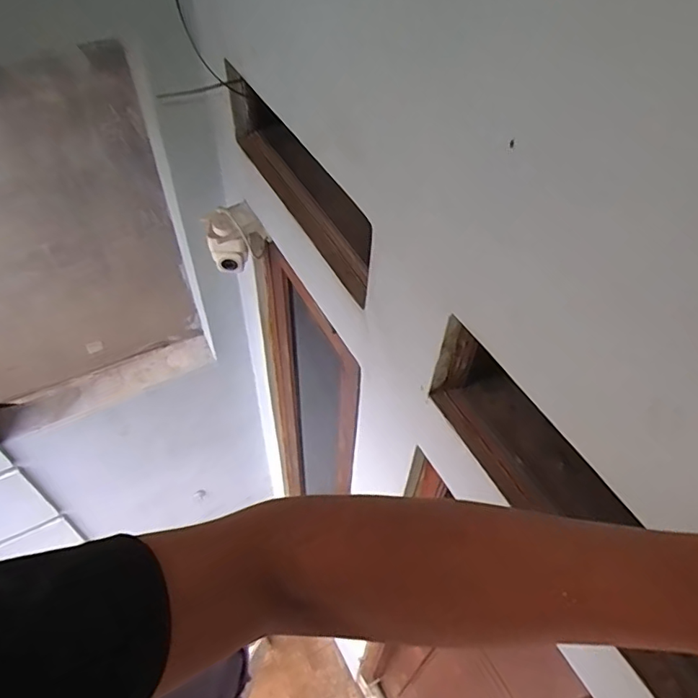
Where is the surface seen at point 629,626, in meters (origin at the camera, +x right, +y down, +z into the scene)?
(0.127, 0.127, 0.250)

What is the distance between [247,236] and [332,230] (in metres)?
0.300

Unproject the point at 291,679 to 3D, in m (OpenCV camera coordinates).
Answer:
(-0.242, 1.393, 2.315)

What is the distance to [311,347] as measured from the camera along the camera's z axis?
4.384 ft

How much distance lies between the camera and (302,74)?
0.846 meters

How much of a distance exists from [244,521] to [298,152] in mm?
649

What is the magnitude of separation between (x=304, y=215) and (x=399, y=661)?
1.670 metres

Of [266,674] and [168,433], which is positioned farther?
[266,674]

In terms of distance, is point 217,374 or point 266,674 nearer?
point 217,374

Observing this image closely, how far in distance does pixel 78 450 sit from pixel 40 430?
114 mm

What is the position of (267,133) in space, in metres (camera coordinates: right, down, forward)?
(-0.154, -0.410, 1.042)

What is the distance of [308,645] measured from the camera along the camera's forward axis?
2.339m

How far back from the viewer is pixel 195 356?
1595mm

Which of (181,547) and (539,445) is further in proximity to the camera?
(539,445)

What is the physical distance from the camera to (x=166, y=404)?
5.223 feet

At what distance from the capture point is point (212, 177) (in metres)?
1.191

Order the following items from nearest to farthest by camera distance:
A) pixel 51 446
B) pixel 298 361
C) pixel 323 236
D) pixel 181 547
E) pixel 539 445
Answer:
1. pixel 181 547
2. pixel 539 445
3. pixel 323 236
4. pixel 298 361
5. pixel 51 446

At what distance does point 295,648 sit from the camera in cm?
235.6

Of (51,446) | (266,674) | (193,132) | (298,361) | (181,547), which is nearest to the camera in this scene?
(181,547)

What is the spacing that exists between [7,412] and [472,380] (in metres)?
1.358

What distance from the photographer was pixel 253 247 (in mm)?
1100

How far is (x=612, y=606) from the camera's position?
248 mm

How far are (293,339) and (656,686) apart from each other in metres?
1.012
